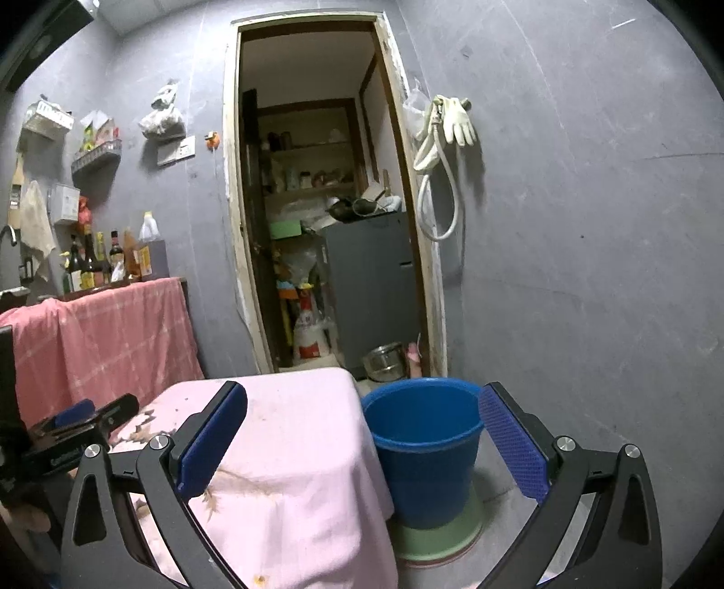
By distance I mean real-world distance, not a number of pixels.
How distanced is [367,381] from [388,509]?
3.638ft

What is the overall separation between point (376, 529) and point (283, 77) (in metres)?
2.422

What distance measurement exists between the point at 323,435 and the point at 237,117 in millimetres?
1148

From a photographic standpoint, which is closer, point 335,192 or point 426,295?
point 426,295

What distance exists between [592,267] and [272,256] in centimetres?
176.7

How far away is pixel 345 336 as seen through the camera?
144.7cm

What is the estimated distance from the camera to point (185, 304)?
909 millimetres

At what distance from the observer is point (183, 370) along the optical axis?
0.727 metres

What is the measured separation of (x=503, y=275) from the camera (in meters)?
0.820

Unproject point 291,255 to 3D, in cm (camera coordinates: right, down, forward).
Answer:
(-53.4, -36.1, 214.1)

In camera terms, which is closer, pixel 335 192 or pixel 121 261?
pixel 121 261

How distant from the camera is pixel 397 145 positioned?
43.12 inches

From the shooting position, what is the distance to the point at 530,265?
681 millimetres

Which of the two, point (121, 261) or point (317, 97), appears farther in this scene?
point (317, 97)

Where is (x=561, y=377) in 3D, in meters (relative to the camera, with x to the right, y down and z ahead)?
(0.554, 0.209, 0.594)

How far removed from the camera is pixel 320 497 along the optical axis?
0.258 m

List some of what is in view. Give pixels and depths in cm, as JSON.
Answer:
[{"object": "grey refrigerator", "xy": [375, 281], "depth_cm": 143.9}, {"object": "metal bowl", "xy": [385, 359], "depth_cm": 127.7}, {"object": "white glove", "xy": [459, 120], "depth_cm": 71.9}]

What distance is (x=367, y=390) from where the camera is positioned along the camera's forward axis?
4.573ft
